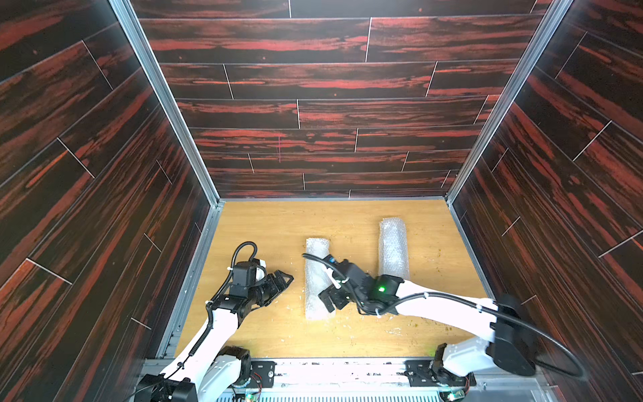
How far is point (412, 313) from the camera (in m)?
0.513
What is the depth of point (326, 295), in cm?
70.1
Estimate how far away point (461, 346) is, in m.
0.587
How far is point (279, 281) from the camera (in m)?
0.754
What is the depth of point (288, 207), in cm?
119.8
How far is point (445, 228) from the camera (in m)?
1.116
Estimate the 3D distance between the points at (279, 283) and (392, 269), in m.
0.407
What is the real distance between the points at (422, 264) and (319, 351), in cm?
53.3
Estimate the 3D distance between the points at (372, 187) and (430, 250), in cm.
39.8
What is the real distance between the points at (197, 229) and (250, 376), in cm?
67.2
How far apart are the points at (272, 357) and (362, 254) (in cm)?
50.6
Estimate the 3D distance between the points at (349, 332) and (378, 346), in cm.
10.5
